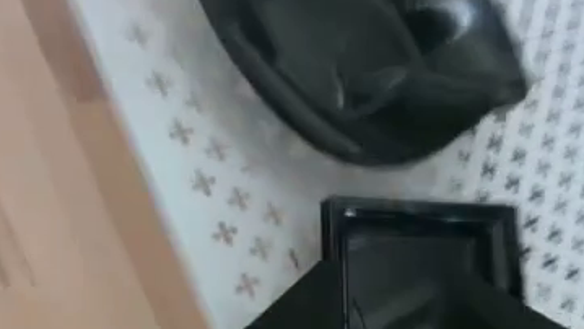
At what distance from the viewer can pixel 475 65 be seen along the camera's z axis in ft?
0.545

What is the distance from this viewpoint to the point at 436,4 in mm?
170

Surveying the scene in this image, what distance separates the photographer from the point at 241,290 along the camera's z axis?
0.152 meters

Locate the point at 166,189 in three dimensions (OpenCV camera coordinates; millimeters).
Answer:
(-35, 7, 153)

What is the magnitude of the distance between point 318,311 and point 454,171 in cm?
11.7

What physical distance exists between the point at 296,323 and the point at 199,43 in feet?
0.370

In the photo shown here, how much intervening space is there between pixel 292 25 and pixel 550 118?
4.35 inches

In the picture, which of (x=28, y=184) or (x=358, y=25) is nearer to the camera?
(x=358, y=25)

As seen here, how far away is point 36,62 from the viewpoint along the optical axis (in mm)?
288

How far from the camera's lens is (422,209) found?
15.2 centimetres

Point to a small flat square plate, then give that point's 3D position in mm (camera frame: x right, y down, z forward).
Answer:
(418,248), at (37, 24, 151)

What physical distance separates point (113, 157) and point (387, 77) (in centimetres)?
17.2

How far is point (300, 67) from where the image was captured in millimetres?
154

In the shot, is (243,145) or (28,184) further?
(28,184)

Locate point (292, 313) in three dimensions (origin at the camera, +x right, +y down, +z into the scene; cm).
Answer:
(0.0, 2.2, 7.9)

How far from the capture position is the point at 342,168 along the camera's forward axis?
0.170 metres

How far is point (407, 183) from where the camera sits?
0.576 feet
